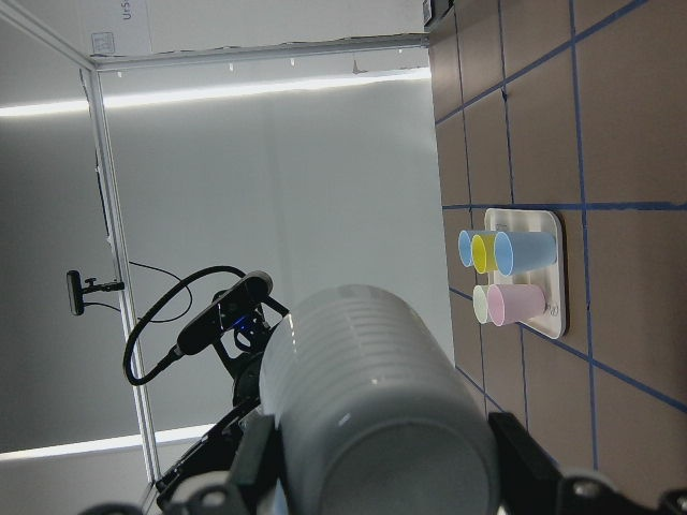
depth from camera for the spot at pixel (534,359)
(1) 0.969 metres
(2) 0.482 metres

(1) 0.969 metres

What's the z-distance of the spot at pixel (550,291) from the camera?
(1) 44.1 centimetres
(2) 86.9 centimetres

(2) 86.9 centimetres

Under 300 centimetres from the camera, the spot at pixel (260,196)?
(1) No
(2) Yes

(2) Yes

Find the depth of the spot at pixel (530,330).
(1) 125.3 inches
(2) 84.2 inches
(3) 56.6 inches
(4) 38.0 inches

(4) 38.0 inches

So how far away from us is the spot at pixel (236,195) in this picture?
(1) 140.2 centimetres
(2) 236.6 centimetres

(2) 236.6 centimetres

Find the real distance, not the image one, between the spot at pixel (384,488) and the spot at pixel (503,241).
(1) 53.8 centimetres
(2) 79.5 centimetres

(2) 79.5 centimetres

